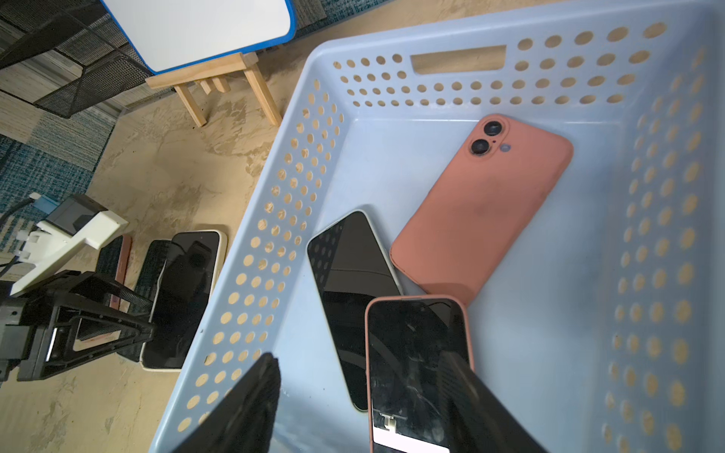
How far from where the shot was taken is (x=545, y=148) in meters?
0.197

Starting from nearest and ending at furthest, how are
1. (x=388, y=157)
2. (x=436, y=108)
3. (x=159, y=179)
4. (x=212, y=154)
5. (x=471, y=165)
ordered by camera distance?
(x=471, y=165), (x=436, y=108), (x=388, y=157), (x=212, y=154), (x=159, y=179)

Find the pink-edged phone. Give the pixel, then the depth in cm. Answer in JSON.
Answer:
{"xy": [415, 344], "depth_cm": 18.9}

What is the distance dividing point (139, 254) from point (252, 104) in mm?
292

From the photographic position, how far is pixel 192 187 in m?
0.407

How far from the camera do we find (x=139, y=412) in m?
0.307

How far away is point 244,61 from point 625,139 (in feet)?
1.154

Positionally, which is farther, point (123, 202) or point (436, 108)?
point (123, 202)

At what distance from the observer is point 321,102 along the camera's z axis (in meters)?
0.251

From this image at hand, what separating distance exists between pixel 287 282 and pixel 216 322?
71 mm

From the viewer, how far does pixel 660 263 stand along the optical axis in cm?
12.1

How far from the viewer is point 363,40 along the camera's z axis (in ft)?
0.693

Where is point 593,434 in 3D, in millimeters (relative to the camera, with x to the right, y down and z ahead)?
(134, 112, 144)

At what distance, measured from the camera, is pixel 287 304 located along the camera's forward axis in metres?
0.259

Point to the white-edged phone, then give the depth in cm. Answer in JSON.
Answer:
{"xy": [353, 290], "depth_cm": 22.8}

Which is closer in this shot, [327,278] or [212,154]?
[327,278]

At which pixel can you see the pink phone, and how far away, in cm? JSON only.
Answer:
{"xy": [482, 208], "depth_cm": 20.3}

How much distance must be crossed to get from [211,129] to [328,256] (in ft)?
1.127

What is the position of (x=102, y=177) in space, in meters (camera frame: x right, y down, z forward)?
(-0.575, -0.098, 0.570)

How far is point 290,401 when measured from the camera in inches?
9.11
